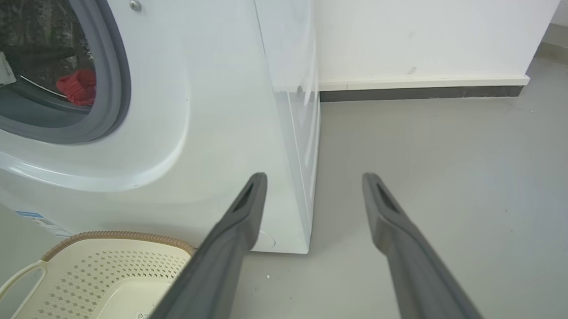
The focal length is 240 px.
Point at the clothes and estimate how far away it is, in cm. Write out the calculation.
Position in the image: (77, 87)
Endpoints: (76, 70), (76, 105)
Span in the image = 105 - 70 = 35 px
Physical span ≈ 5.0 cm
Distance from the camera = focal length * physical span / span in the image = 240 * 5.0 / 35 = 34.3 cm
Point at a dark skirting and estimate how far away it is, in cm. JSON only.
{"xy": [419, 92], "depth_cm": 83.6}
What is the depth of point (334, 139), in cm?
75.9
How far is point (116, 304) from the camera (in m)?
0.463
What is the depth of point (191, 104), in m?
0.232
